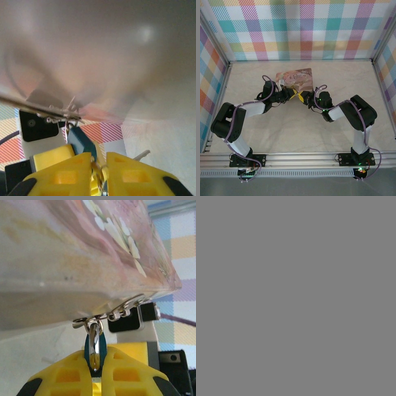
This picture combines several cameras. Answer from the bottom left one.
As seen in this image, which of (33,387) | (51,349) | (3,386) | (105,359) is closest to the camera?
(33,387)

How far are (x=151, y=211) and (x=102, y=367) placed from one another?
0.758 metres

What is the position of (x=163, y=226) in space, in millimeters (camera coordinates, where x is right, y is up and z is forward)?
(282, 309, 691)

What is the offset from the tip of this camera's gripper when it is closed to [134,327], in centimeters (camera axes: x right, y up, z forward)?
(4.5, 0.0, 10.3)

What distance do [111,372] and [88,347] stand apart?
1.8cm

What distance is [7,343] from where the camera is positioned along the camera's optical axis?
169mm

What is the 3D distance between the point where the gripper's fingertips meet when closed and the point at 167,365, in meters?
0.108

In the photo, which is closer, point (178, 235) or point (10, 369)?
point (10, 369)

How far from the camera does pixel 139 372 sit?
6.6 centimetres

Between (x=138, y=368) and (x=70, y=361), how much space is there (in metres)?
0.031

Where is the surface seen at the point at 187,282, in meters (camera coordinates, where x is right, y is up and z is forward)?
(0.364, 0.062, 0.649)

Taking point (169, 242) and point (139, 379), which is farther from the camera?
point (169, 242)

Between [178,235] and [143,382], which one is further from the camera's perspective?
[178,235]

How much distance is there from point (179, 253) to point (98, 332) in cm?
70.6

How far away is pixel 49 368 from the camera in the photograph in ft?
0.226

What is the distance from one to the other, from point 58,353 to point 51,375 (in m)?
0.194

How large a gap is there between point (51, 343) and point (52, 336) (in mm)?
10

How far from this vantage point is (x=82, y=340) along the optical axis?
0.310m

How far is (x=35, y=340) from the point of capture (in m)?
0.206

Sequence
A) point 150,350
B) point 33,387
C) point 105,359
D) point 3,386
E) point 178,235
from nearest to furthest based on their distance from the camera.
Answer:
point 33,387 → point 105,359 → point 150,350 → point 3,386 → point 178,235

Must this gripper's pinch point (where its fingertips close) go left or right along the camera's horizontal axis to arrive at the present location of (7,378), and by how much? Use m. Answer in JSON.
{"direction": "left", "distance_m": 0.096}

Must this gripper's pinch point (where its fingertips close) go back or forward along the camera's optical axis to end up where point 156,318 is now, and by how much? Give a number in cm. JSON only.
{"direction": "forward", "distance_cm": 10.1}

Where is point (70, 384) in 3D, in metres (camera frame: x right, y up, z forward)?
(-0.011, -0.032, 0.060)

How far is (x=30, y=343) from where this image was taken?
0.198m

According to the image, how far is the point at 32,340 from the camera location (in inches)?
7.88

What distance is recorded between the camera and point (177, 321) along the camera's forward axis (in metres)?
0.647

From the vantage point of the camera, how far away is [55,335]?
24.1 centimetres
